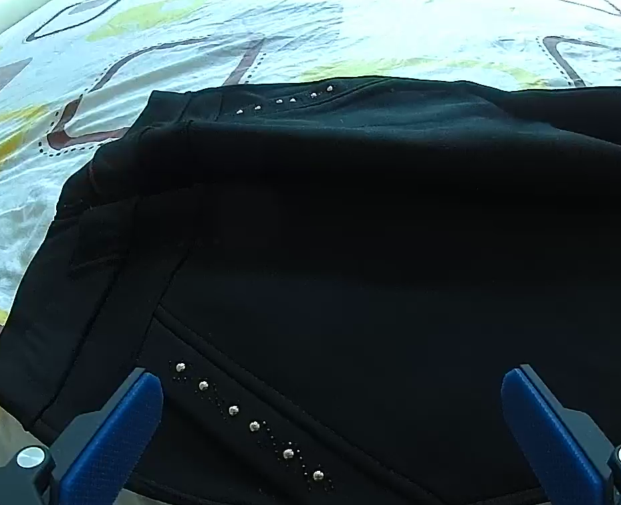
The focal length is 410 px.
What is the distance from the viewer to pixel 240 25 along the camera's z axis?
18.99 inches

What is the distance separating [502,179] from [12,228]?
1.181 ft

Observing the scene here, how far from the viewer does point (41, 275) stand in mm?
219

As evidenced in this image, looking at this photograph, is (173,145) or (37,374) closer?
(37,374)

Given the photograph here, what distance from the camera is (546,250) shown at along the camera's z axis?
206 mm

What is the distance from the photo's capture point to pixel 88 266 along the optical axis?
221mm

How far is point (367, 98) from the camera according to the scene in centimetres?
30.3

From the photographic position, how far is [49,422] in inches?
6.18

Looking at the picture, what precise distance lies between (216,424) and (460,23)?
51.9 centimetres

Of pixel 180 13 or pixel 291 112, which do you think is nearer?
pixel 291 112

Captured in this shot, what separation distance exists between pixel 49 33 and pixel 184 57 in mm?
524

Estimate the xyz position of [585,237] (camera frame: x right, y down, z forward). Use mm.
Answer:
(166, -10, 210)

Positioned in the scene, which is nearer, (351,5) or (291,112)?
(291,112)

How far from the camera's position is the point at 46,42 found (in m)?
0.614

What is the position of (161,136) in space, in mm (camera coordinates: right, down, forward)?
(-95, -74, 243)

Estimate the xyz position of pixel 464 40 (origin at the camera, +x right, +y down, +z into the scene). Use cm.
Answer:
(17.6, -24.7, 41.0)

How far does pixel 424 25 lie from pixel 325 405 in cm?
45.9

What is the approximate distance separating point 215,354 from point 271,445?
50mm

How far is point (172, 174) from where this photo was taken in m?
0.244

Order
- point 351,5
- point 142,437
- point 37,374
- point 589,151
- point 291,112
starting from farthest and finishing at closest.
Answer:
point 351,5
point 291,112
point 589,151
point 37,374
point 142,437

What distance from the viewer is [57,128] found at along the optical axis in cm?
36.4

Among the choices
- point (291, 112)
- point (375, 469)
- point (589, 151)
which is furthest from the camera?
point (291, 112)

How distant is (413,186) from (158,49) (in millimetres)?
413
